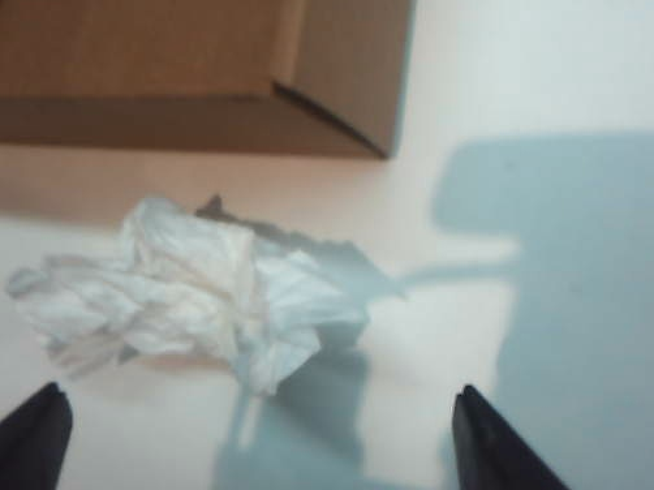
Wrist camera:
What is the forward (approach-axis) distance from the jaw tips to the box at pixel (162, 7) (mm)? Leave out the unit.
160
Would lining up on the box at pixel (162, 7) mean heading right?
no
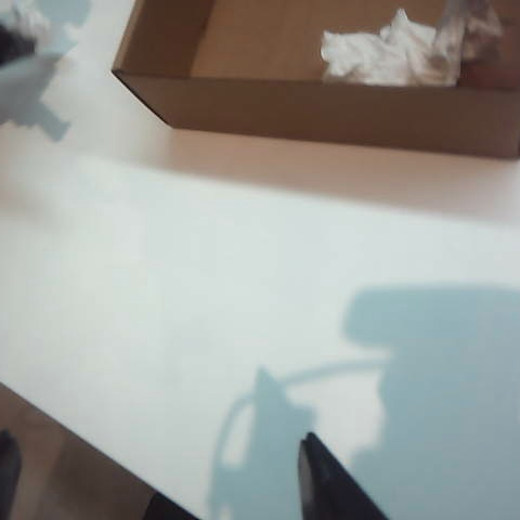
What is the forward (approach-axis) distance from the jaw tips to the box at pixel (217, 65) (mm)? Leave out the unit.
274
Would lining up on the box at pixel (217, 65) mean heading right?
yes
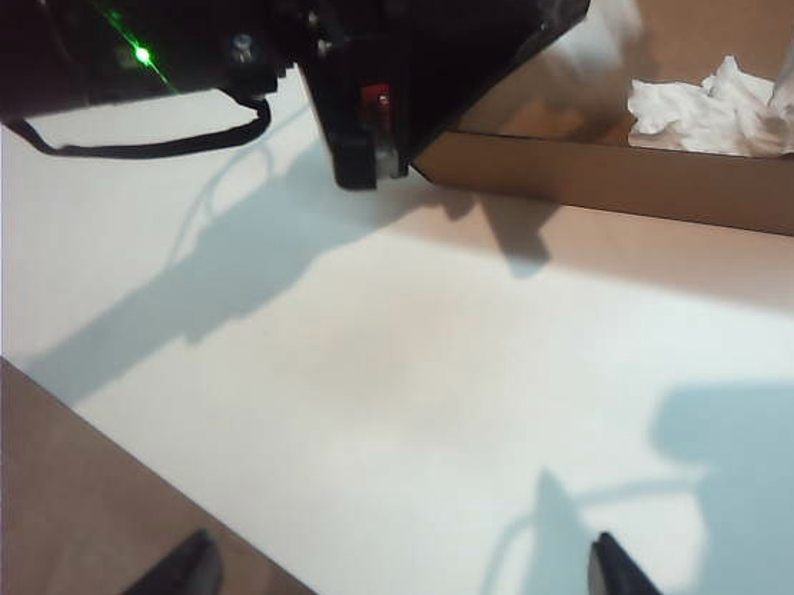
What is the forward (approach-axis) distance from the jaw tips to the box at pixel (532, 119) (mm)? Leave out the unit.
260
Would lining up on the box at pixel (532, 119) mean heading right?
yes
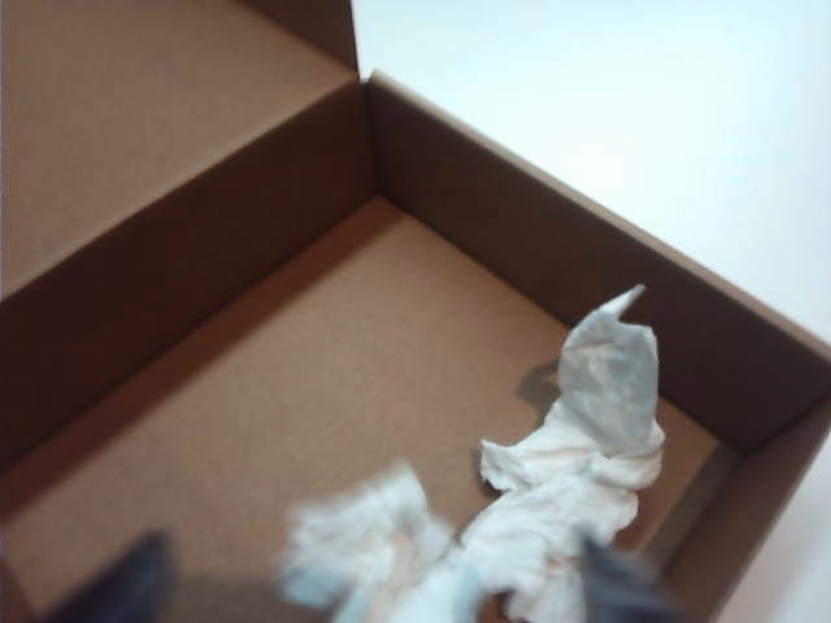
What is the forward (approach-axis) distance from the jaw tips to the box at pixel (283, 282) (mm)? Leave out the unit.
151
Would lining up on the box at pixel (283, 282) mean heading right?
no
